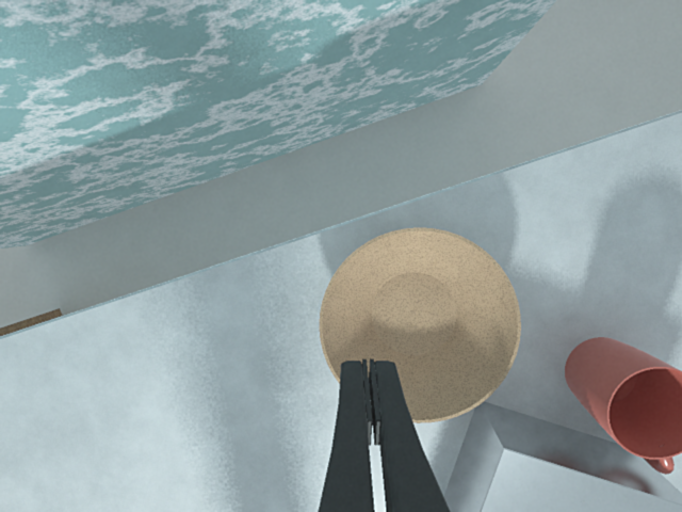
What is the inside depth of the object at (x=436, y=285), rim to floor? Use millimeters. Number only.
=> 47
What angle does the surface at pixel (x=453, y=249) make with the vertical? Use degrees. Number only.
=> 38
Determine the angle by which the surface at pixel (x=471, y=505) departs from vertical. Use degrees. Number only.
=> 0
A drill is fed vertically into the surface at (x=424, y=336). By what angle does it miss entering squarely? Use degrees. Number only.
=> 0
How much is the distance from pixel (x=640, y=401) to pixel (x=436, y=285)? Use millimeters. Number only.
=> 203
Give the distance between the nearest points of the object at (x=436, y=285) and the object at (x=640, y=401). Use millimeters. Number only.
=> 61
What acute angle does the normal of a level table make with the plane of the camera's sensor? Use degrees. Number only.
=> 82
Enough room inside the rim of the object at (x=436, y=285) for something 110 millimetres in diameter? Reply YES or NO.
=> YES
